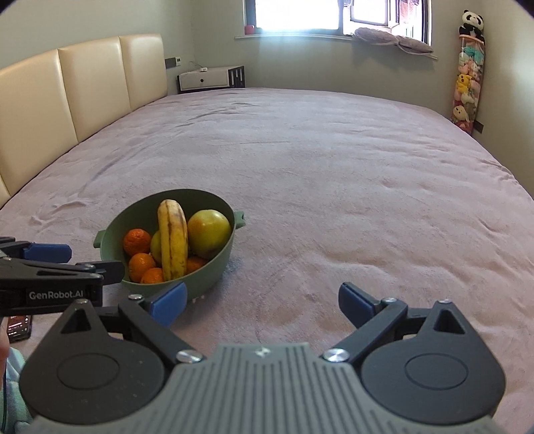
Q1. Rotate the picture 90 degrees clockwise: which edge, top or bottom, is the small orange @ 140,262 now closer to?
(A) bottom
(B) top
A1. (B) top

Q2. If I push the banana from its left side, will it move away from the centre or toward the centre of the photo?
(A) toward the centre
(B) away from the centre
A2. (A) toward the centre

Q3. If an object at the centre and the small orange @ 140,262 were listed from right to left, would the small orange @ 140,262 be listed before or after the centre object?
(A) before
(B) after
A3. (B) after

